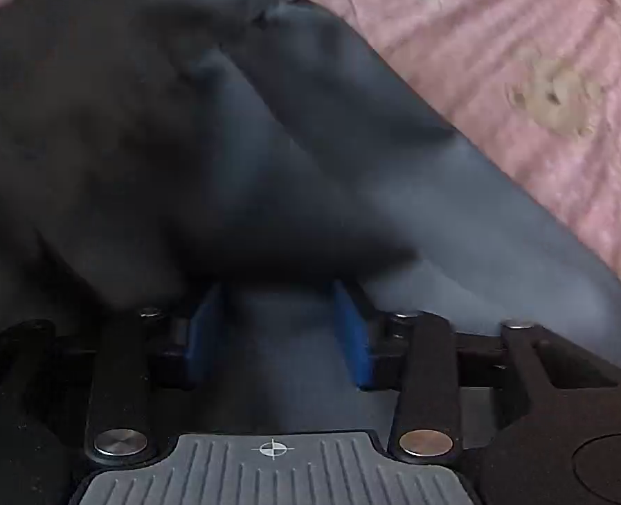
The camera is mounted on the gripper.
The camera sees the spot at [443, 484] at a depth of 6 cm.
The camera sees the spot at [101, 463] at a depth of 6 cm.
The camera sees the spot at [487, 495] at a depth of 5 cm.
